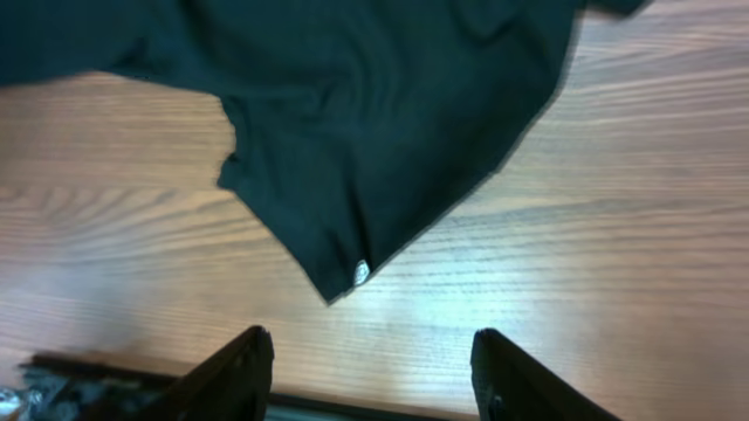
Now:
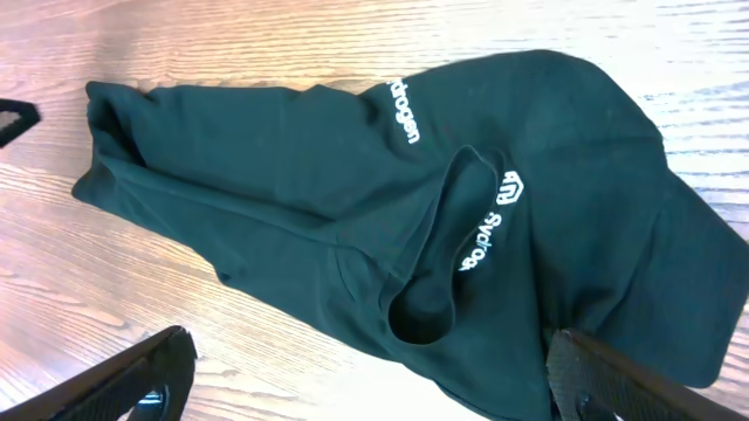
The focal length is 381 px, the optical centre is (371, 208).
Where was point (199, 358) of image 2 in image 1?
[122, 194]
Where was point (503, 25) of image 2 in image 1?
out of view
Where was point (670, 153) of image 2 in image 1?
out of view
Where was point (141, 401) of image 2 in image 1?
on the gripper
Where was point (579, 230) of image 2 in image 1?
out of view
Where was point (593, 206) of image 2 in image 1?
out of view
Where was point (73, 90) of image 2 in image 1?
out of view
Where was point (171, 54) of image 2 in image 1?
out of view
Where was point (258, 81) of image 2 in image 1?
out of view
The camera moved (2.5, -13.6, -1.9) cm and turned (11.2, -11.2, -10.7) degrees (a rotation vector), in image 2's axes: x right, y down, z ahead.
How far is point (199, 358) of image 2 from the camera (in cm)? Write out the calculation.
Match in image 1: (122, 194)
Lens distortion: small
Corrected for the turn = (122, 194) rotated by (-11.2, 11.2, 10.7) degrees = (216, 231)
Parallax in y = 231 - 358 = -127 px
Pixels from centre = 231 - 208 = 23 px
Depth = (focal length * move down - pixels from centre * move ahead) / parallax = (381 * (-13.6) - 23 * (-1.9)) / (-127) = (-5181.6 - (-43.7)) / (-127) = -5137.9 / (-127) = 40.5 cm
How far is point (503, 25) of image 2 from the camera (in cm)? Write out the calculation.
Match in image 1: out of view, so can't triangulate
Estimated depth ≈ 25.0 cm
